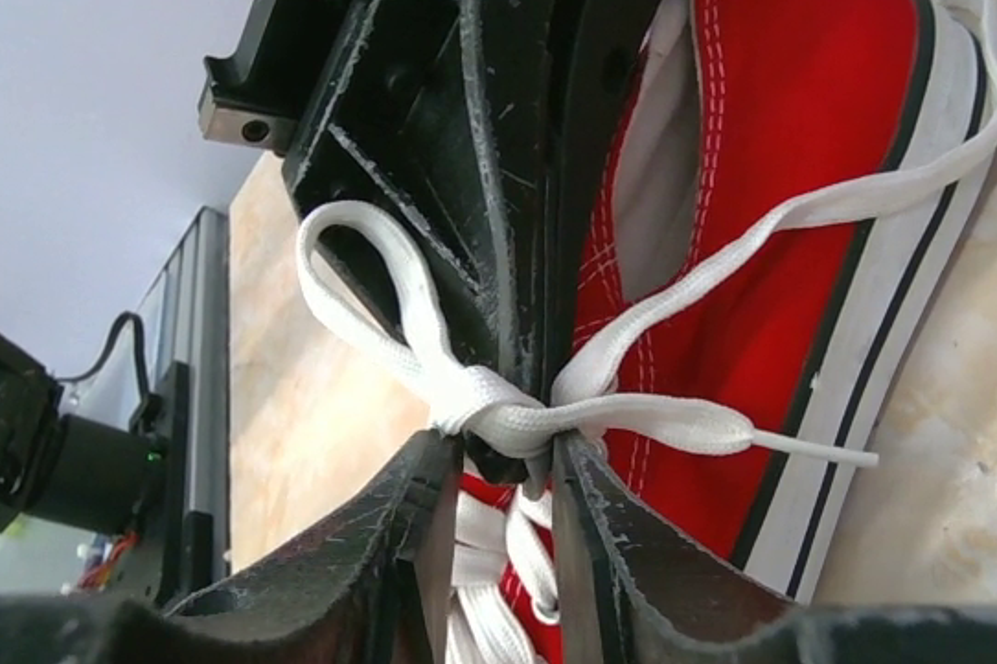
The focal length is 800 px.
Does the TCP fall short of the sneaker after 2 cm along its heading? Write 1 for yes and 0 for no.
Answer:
1
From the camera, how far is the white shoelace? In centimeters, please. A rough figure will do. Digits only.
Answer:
13
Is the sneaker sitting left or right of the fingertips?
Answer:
right
